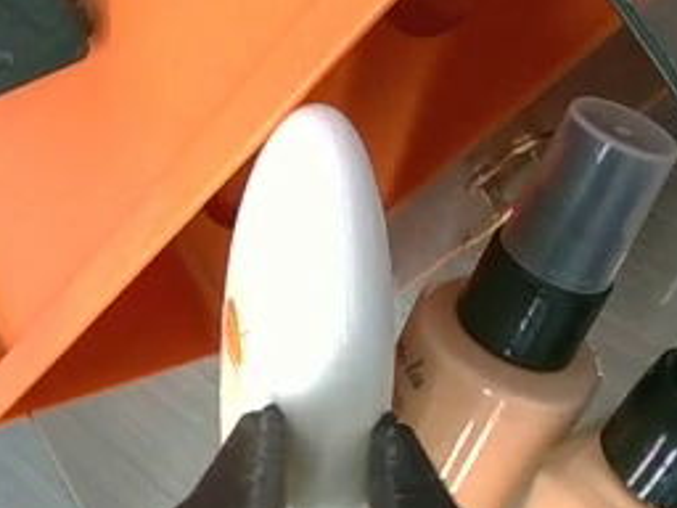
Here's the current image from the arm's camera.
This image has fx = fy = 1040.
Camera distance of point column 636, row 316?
277 mm.
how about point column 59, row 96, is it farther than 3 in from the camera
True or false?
True.
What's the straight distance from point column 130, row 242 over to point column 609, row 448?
88 mm.
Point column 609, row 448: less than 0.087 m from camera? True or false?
False.
